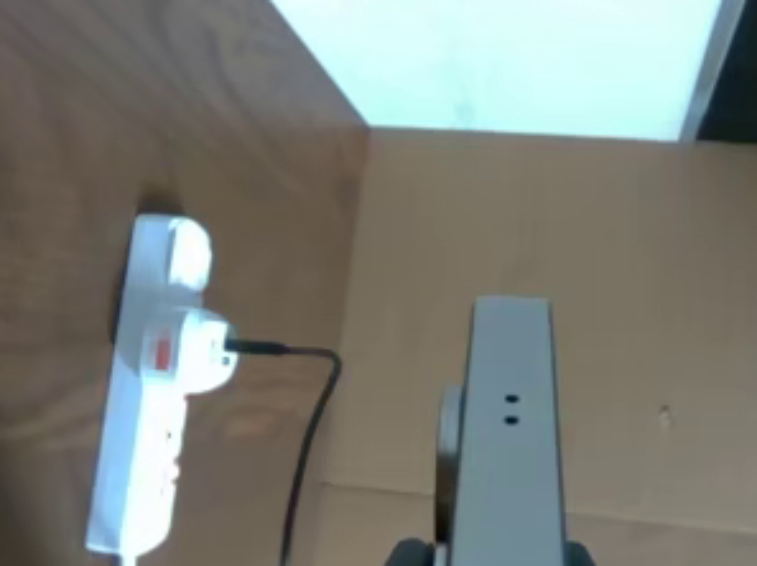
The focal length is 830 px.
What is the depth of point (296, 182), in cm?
79.7
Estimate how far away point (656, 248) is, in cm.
89.7
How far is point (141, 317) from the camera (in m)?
0.510
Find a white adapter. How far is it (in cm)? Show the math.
Pixel: (174, 360)
Edge pixels: (146, 552), (193, 224)
Apparent size = √((193 - 146)² + (552 - 224)²) = 331 px
Real size ≈ 21.2 cm
Distance = focal length · real size / apparent size = 830 · 21.2 / 331 = 53.2 cm
